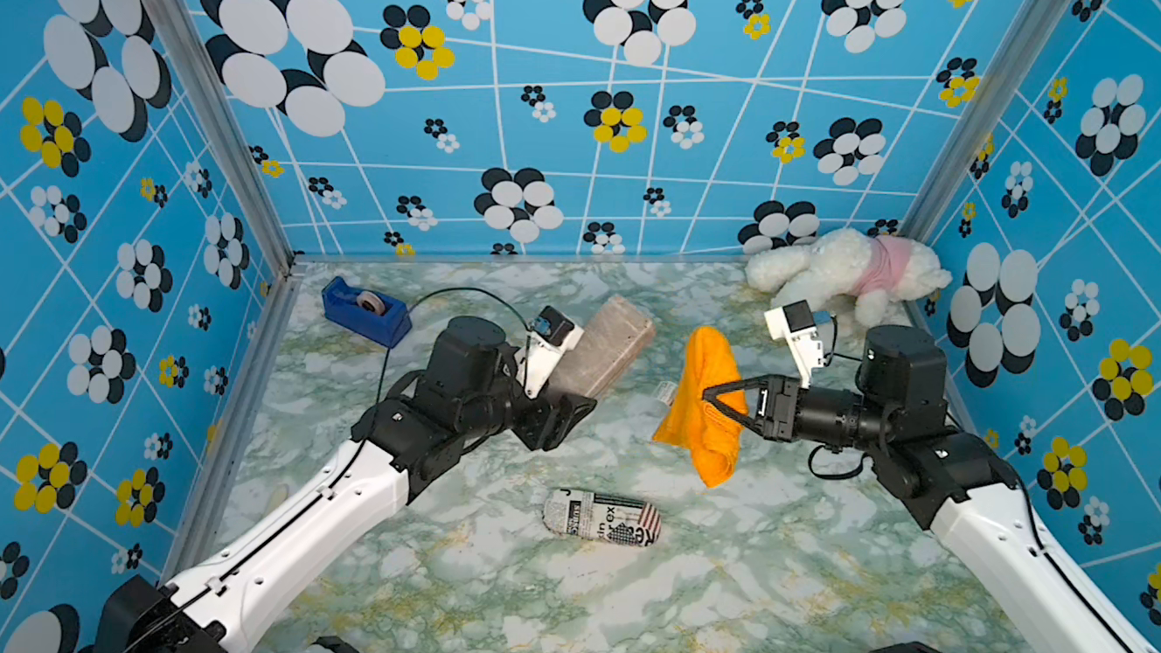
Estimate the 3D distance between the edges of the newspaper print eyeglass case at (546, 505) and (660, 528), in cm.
15.8
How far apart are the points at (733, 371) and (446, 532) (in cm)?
46.2
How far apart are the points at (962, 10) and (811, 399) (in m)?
0.660
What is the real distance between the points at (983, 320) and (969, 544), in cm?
67.0
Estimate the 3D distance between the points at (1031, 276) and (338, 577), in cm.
106.0
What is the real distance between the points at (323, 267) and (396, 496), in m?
0.792
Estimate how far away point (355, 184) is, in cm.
114.1
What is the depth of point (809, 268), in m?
1.121
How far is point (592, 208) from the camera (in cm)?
119.3
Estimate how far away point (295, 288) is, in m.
1.212
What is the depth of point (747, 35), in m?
0.941
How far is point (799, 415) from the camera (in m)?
0.646
